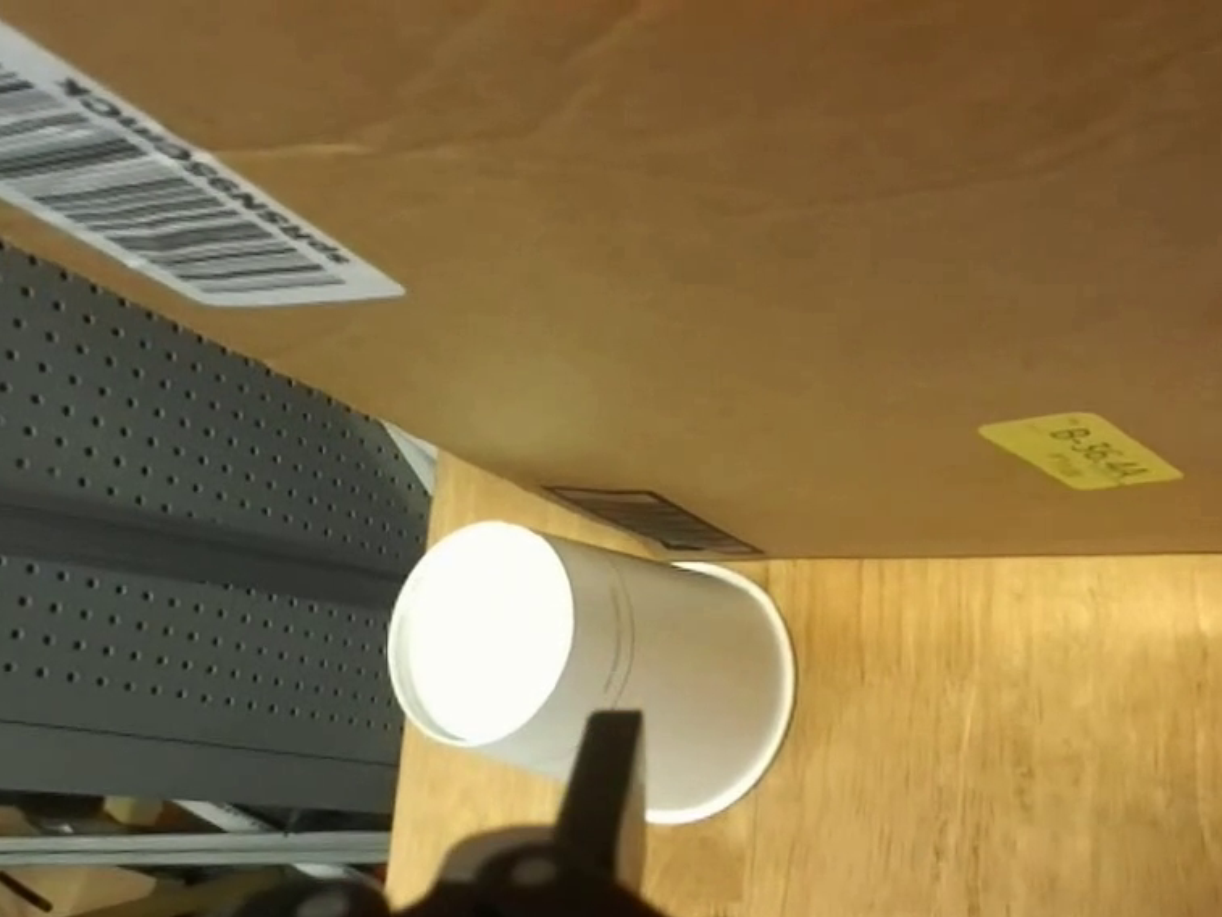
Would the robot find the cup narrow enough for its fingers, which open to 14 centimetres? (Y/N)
Y
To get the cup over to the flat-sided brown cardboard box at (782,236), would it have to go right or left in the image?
right
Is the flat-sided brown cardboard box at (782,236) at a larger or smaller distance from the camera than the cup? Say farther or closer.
closer
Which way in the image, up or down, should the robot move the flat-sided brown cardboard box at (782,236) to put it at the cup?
down
